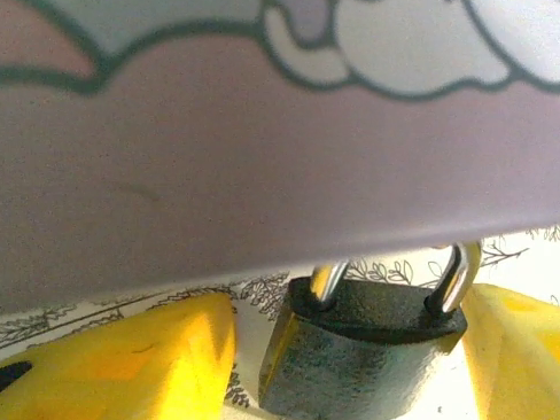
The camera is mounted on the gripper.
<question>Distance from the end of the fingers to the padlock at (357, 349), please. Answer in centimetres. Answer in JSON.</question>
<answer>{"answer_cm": 2.1}</answer>
